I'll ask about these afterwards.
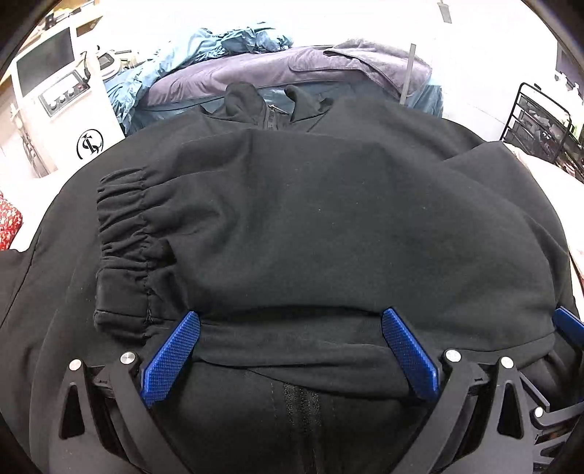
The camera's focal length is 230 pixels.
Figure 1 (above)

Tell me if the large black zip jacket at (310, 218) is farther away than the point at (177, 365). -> Yes.
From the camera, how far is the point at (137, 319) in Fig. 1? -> Around 3.3 inches.
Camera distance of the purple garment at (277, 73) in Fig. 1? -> Around 20.3 inches.
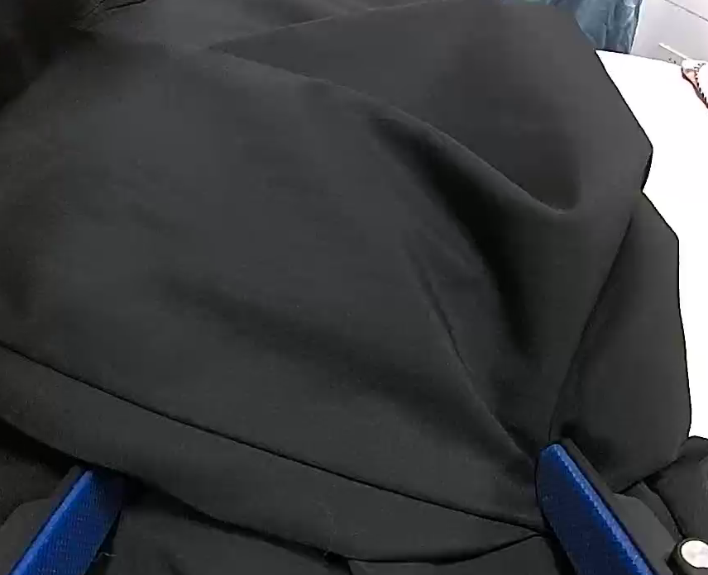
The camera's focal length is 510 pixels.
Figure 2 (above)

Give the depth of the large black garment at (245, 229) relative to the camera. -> Around 4.2 inches.
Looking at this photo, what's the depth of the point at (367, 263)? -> Around 4.2 inches.
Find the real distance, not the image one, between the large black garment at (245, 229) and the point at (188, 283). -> Around 0.7 inches.
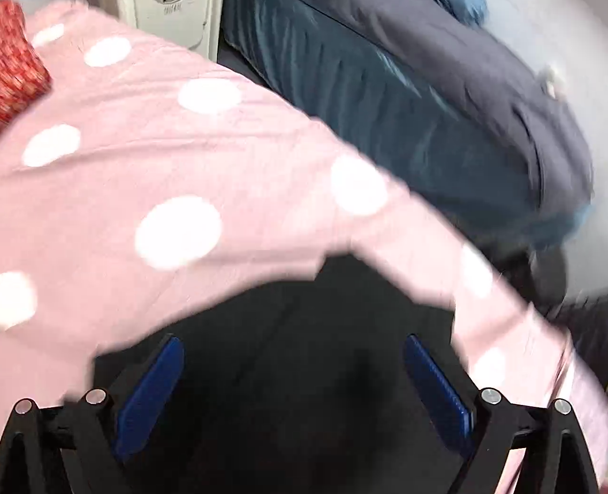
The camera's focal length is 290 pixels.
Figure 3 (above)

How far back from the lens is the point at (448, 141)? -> Around 28.1 inches.
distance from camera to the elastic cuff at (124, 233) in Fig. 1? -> Around 3.8 inches.
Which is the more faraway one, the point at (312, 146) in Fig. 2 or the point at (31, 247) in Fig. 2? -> The point at (312, 146) in Fig. 2.
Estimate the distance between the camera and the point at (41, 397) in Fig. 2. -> Around 3.4 inches.
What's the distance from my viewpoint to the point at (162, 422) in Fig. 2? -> Around 3.5 inches.
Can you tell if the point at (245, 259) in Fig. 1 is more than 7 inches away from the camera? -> No.
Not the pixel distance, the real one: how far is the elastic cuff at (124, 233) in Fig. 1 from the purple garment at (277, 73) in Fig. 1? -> Around 25.6 inches.
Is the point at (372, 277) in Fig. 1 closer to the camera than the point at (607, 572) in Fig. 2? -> No.
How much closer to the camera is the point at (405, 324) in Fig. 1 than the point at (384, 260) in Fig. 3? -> 9.0 inches.
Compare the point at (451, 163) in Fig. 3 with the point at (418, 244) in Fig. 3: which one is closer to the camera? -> The point at (418, 244) in Fig. 3.
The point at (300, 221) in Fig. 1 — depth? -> Around 3.8 inches.
